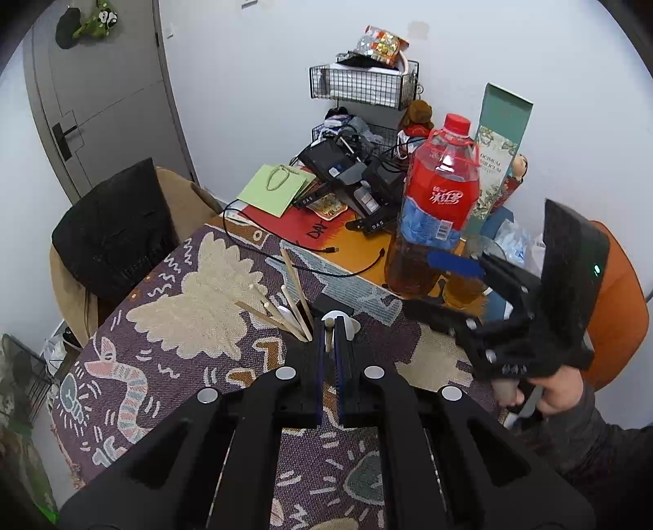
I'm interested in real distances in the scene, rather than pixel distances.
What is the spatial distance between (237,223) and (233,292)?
176mm

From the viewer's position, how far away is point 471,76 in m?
0.43

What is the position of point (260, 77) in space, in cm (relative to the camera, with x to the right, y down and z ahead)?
(-26.1, -73.6, 78.4)

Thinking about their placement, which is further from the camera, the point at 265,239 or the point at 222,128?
the point at 222,128

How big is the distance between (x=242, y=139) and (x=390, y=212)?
0.99m

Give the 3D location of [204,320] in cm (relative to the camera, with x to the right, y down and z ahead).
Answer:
(-20.6, 9.9, 38.1)

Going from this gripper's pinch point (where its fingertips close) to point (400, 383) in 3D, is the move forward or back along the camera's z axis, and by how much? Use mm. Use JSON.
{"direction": "back", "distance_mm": 58}

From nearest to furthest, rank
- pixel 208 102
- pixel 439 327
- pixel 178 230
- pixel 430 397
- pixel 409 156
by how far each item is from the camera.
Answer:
pixel 430 397 → pixel 439 327 → pixel 178 230 → pixel 409 156 → pixel 208 102

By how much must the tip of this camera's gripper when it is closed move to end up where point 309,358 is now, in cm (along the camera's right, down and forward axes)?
(-0.6, 0.2, -4.0)

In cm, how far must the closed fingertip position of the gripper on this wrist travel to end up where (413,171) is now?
21.7

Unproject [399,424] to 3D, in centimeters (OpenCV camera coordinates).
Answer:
(2.0, 4.4, 5.5)

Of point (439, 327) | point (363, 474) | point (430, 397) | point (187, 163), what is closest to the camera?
point (430, 397)

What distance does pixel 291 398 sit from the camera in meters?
0.07

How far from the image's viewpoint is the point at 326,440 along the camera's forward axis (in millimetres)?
271

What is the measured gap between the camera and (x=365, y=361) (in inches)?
3.44

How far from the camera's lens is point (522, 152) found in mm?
472

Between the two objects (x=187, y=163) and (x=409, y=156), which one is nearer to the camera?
(x=409, y=156)

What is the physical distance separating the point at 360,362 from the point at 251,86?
3.696ft

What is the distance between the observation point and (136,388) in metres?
0.29

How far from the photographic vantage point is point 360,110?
2.224 feet

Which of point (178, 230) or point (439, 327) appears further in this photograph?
point (178, 230)

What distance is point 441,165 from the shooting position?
237 millimetres

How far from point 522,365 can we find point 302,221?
486 millimetres

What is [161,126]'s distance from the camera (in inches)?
47.00

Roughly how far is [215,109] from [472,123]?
117.9 cm

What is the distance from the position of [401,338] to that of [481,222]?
0.32m

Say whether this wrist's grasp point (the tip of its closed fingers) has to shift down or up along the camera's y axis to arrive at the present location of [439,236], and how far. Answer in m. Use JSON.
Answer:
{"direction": "up", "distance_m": 0.067}
